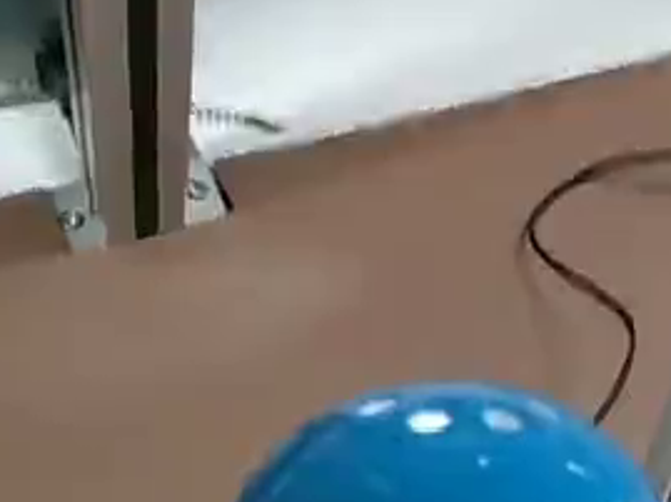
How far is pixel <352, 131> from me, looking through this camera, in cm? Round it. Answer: ~55cm.
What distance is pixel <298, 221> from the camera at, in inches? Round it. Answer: ~20in.
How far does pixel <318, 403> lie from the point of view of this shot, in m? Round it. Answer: ~0.46m.
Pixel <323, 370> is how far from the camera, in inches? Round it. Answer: ~19in.
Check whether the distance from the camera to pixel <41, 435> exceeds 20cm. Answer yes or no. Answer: Yes.
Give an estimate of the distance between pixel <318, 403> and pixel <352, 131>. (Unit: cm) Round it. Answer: ~16cm.
